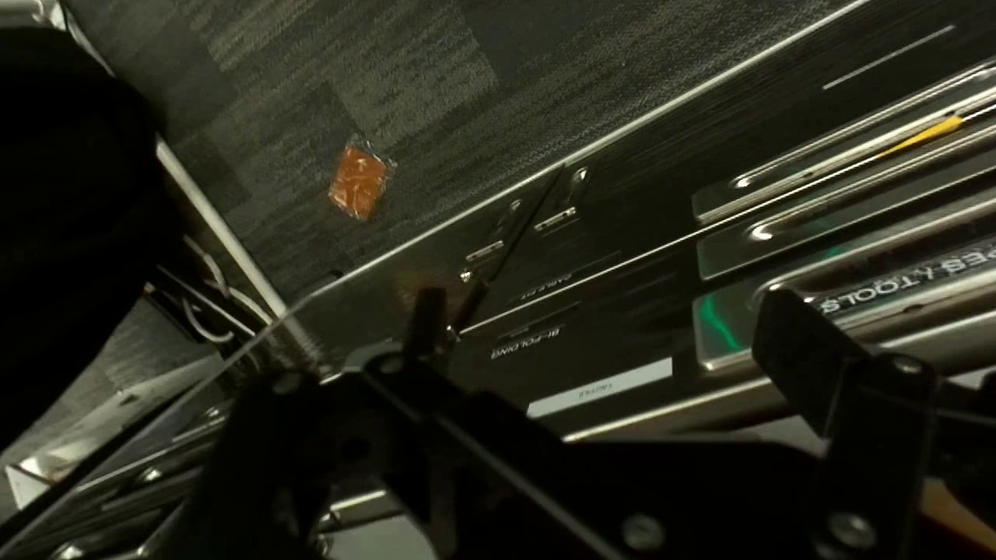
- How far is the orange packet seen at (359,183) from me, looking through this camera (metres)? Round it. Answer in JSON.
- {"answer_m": 1.18}
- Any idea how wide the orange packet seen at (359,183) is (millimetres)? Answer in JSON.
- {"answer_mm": 111}
